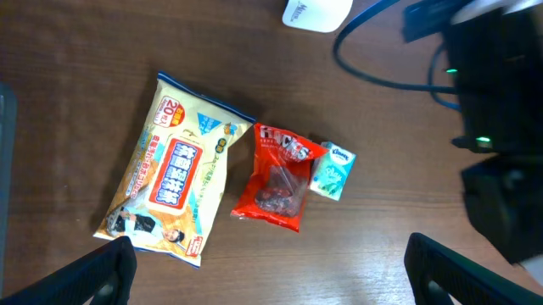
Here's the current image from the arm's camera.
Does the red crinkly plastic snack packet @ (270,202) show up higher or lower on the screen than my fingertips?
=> Higher
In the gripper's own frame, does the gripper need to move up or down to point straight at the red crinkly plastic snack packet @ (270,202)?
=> Down
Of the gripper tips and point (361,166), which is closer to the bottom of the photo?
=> The gripper tips
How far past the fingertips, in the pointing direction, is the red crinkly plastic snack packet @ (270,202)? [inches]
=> Around 8.8 inches
